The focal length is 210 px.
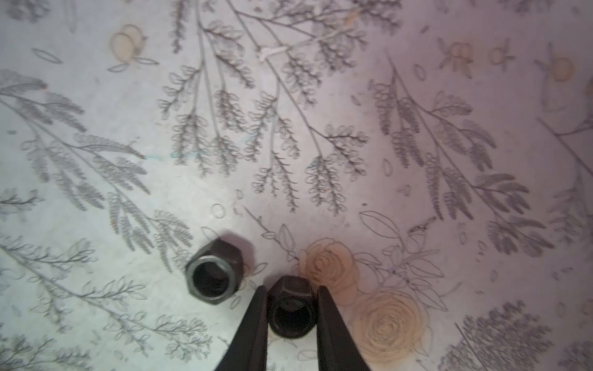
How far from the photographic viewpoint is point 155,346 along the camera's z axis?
10.2 cm

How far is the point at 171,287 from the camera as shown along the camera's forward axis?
9.7cm

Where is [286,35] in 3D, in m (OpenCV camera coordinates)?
(-0.003, -0.053, 0.081)

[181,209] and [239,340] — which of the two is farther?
[181,209]

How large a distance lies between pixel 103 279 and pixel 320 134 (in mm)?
116

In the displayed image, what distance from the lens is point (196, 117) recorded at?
85mm

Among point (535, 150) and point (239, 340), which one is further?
point (535, 150)

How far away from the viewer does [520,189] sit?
92mm

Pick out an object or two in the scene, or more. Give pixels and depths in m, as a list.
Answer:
- black nut [290, 308]: 0.093 m

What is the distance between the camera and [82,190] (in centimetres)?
8.9

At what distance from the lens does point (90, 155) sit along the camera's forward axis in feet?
0.285

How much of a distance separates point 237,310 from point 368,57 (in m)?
0.119

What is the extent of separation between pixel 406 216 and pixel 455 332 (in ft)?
0.207

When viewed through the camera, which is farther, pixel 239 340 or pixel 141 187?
pixel 141 187

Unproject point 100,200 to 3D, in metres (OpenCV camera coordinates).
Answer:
(-0.083, 0.008, 0.090)

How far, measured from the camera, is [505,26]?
3.19 inches

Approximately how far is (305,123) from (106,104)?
8.1cm

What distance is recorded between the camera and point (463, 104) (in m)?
0.086
